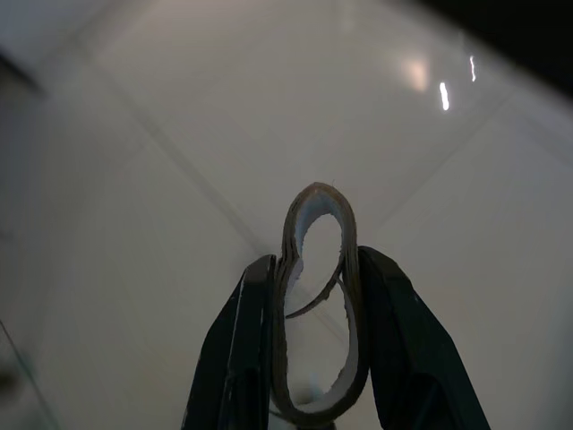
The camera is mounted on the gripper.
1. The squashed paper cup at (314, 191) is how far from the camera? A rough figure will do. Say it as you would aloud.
Four inches
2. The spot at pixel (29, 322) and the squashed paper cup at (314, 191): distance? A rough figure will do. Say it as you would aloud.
Thirty-nine inches
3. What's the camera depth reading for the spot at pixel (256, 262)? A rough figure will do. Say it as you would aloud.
Four inches
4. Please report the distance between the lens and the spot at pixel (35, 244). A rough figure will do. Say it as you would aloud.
Thirty-five inches
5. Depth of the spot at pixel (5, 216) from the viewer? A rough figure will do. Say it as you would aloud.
Thirty-seven inches
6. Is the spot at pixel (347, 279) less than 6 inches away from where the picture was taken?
Yes
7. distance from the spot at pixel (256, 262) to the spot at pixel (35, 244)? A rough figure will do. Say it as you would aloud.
Forty inches
